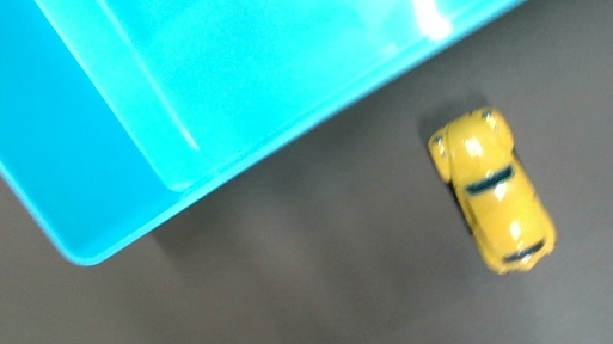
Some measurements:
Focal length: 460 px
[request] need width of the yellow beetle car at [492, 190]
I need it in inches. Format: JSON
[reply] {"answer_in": 1.7}
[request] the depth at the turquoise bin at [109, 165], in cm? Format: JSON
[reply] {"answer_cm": 28.9}
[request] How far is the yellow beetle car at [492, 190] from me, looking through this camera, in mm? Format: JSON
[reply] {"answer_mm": 270}
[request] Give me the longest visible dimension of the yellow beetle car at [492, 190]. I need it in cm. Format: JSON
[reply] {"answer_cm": 10.1}
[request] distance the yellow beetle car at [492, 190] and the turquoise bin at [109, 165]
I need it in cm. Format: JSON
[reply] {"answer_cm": 23.6}
